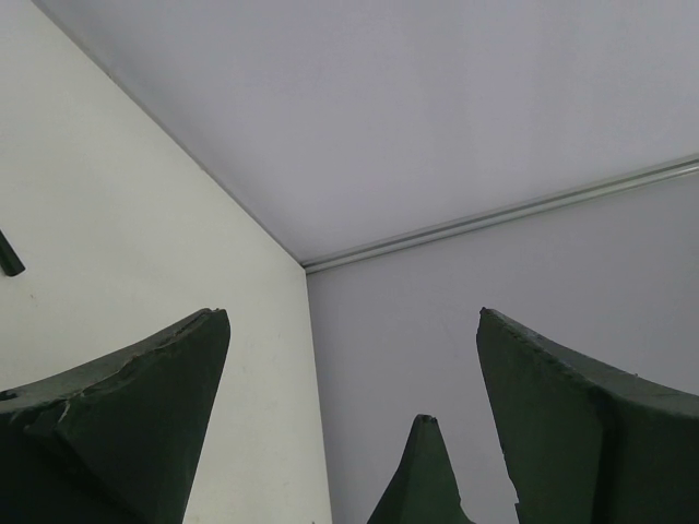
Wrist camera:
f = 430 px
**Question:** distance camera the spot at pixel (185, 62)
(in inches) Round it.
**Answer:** About 21 in.

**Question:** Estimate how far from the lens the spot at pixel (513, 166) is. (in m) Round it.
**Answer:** About 0.80 m.

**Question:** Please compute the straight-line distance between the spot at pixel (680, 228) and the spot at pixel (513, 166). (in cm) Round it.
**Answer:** About 35 cm.

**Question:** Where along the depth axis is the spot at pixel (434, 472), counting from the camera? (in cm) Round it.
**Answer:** About 22 cm.

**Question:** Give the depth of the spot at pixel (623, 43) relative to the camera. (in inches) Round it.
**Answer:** About 23 in.

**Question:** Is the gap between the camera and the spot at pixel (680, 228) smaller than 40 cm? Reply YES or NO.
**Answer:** NO.

